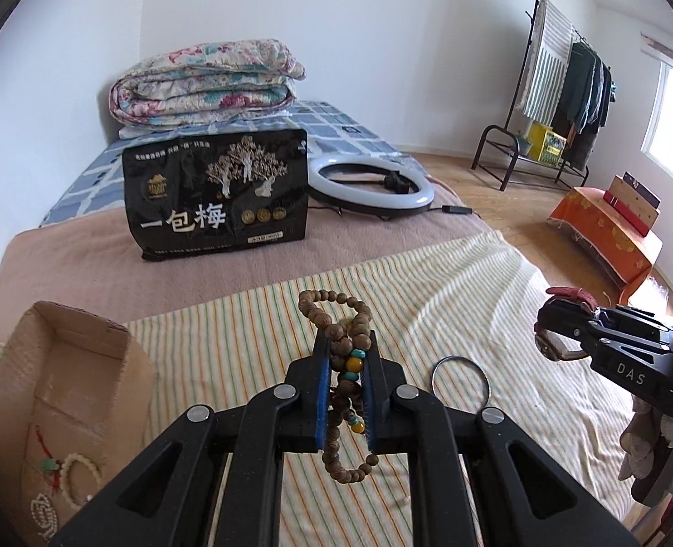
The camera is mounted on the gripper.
[INFO] est. distance the black snack bag located at (216, 198) to the striped yellow-green towel located at (456, 307): 0.318 meters.
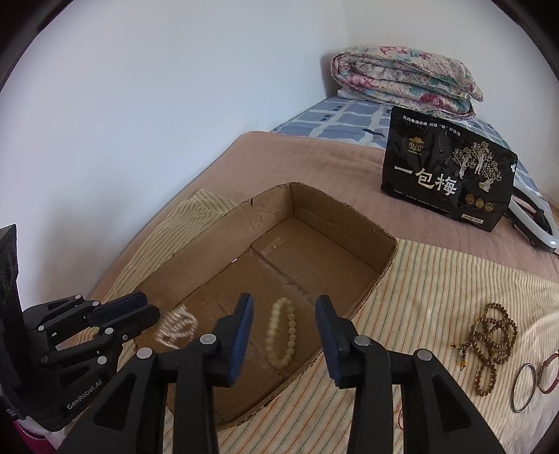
[INFO] est. distance the cardboard box located at (349, 224) to the striped cloth located at (419, 279): 0.114 meters.
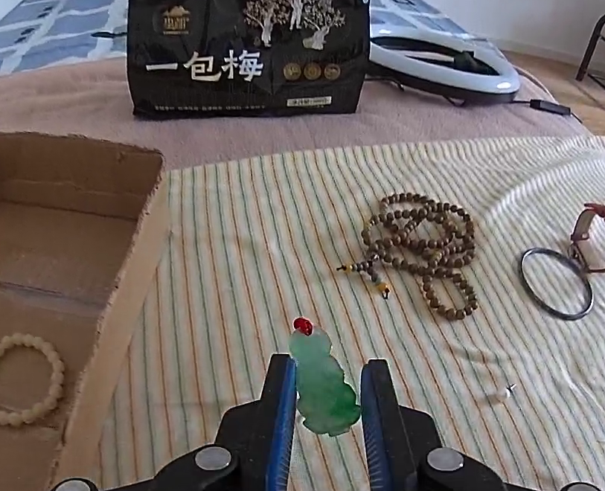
[INFO] est. distance the green jade pendant located at (327, 396) to the black snack bag located at (248, 43): 0.376 meters.
